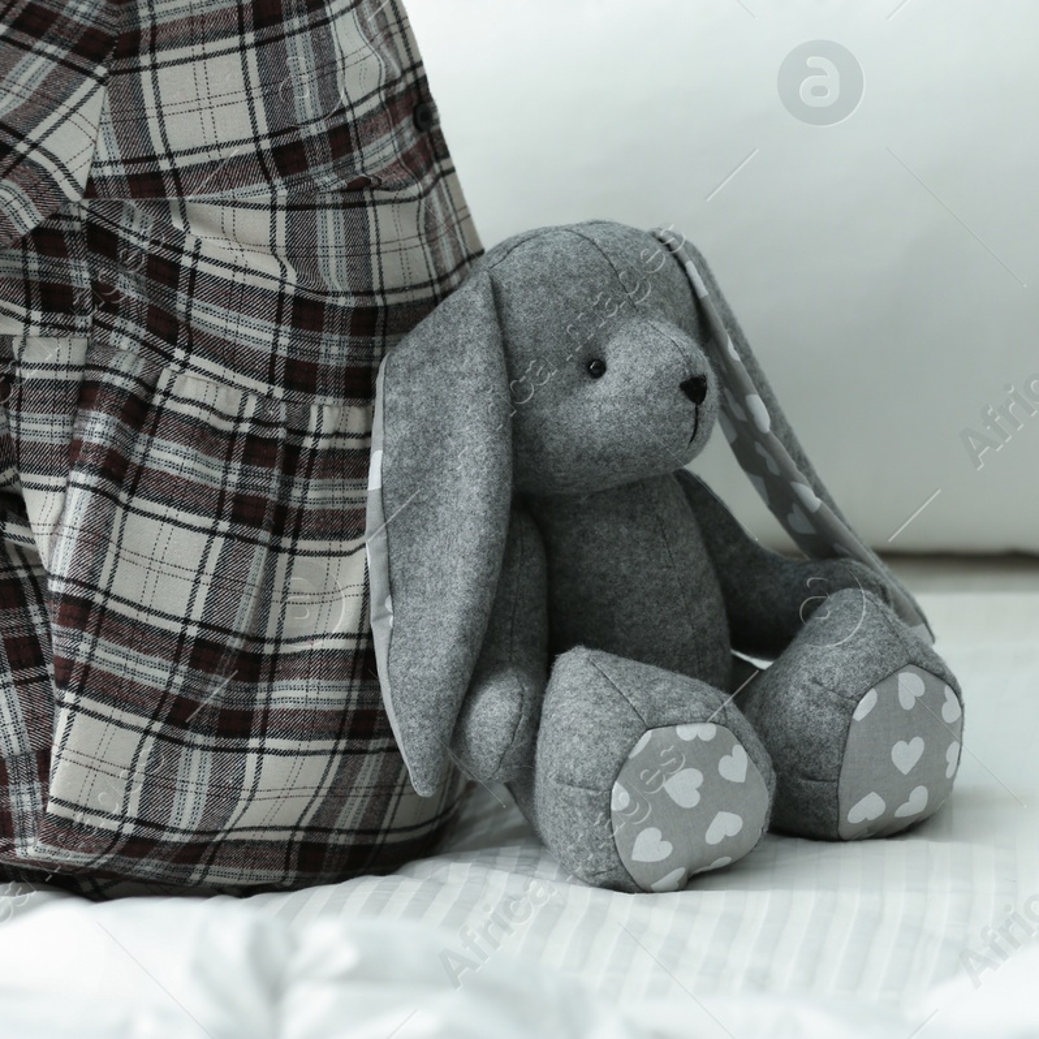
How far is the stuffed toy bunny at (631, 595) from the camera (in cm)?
171.5
